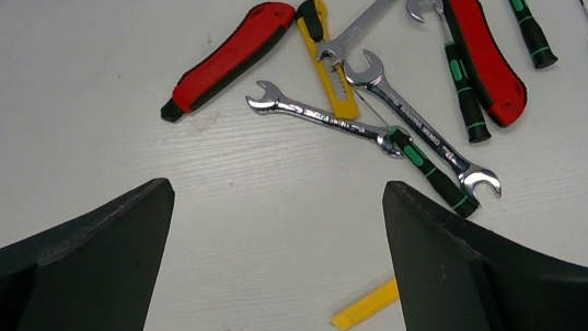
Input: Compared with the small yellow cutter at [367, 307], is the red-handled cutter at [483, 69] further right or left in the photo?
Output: right
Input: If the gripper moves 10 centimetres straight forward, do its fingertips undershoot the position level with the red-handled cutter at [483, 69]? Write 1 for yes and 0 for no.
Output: 1
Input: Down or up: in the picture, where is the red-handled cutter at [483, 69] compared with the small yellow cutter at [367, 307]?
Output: up
